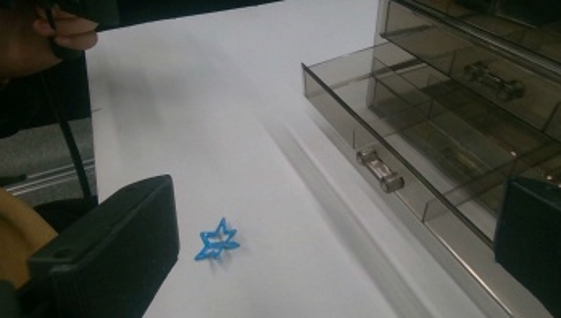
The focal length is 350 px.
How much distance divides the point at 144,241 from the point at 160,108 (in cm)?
29.8

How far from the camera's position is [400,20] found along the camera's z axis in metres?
0.259

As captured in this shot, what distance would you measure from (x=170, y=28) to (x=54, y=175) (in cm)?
110.0

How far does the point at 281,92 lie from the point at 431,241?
21.3 centimetres

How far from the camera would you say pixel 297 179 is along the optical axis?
0.271m

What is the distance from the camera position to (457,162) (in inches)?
9.58

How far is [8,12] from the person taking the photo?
1.005 ft

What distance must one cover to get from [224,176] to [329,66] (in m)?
0.119

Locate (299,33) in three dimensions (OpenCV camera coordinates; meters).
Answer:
(0.026, -0.173, 0.483)

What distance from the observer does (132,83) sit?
0.389m

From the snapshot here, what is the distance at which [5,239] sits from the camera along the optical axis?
258mm

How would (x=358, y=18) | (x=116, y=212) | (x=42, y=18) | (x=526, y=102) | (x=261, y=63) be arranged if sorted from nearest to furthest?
(x=116, y=212) → (x=526, y=102) → (x=42, y=18) → (x=261, y=63) → (x=358, y=18)

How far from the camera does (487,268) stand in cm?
15.6

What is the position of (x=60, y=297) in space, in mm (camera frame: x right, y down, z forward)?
(-33, 21, 54)

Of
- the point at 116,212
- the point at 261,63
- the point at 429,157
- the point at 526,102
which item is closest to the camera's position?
the point at 116,212

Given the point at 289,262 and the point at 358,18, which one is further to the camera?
the point at 358,18

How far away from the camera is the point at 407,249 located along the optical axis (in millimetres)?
220

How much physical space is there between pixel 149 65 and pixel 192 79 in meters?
0.068

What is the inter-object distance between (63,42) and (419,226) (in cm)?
33.5

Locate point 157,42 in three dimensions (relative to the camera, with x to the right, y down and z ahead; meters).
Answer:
(-0.160, -0.151, 0.467)

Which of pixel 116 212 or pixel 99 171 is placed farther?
pixel 99 171

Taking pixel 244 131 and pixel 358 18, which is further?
pixel 358 18

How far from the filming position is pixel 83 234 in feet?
0.208
